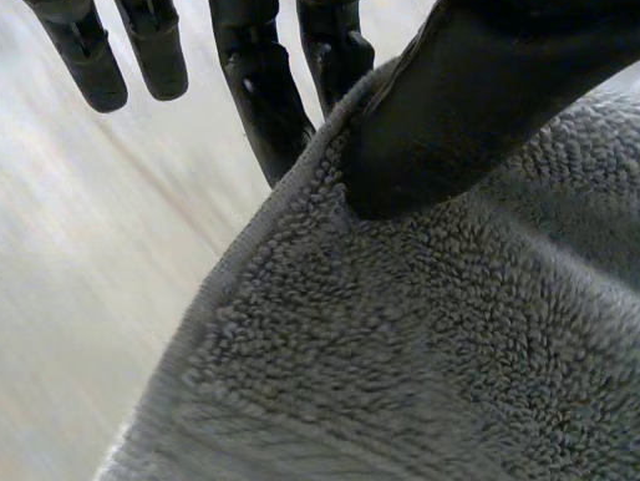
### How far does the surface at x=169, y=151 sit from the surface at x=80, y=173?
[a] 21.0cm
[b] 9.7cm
[b]

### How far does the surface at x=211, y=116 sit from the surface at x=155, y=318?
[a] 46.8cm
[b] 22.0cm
[b]

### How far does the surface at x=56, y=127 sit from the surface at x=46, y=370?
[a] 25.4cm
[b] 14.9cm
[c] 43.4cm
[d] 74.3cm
[a]

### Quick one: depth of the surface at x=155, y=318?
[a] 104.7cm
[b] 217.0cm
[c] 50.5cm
[c]

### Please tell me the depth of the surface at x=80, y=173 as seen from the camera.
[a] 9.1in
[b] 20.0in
[b]

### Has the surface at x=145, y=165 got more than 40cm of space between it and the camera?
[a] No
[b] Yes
[b]

